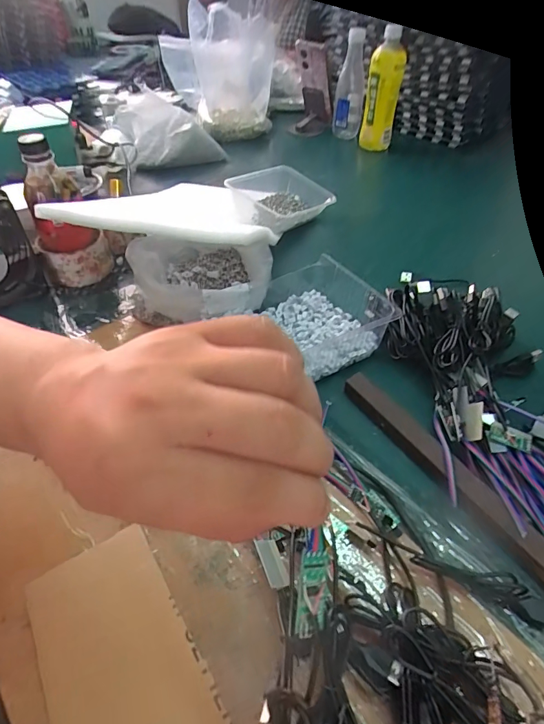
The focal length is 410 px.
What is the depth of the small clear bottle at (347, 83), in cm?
87.4
